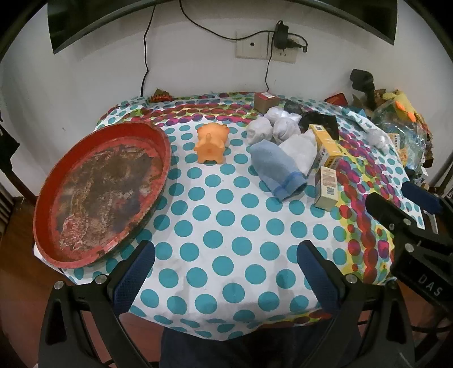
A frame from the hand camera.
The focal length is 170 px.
Question: Hit the black bag at (320, 120) sideways toward the nearest side edge of the frame. Which way is that, left or right?
Answer: right

Question: Suppose someone pokes the yellow box at (328, 147) so it slides left in the picture; does it go away from the centre or toward the centre of the frame?
Answer: toward the centre

